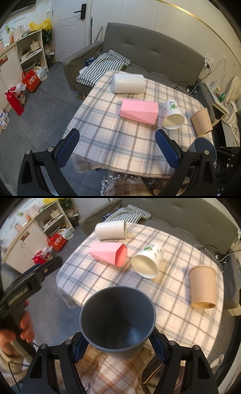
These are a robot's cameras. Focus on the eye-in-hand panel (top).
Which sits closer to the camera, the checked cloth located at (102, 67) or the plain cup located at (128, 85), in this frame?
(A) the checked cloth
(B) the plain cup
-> (B) the plain cup
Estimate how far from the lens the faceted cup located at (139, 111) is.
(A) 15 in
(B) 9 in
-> (B) 9 in
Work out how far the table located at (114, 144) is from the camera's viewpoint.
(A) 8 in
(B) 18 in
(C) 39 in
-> (A) 8 in
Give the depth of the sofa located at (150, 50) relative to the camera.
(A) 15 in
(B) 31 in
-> (B) 31 in
